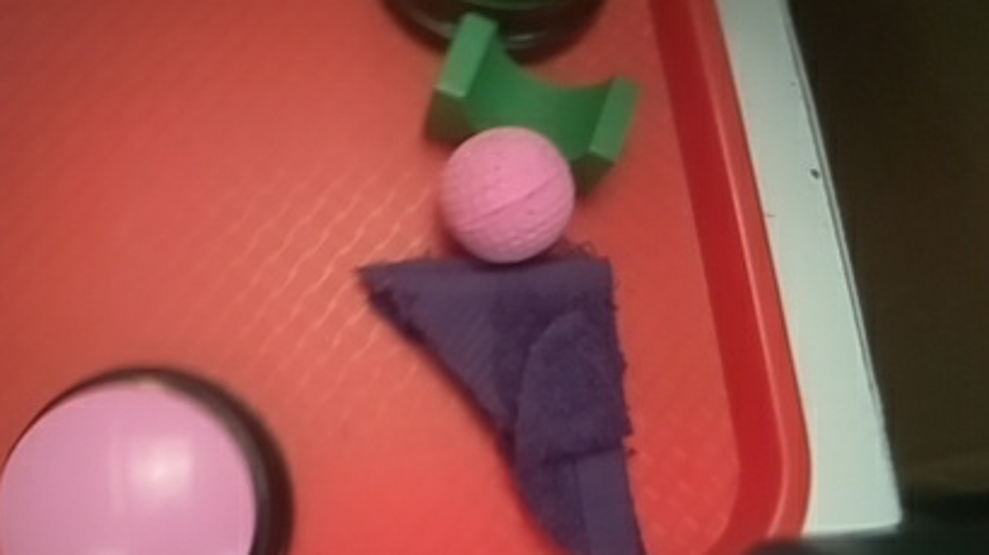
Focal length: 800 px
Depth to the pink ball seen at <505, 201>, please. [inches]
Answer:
9.3 inches.
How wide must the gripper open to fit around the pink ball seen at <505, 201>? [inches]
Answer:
I'd put it at 1.6 inches.
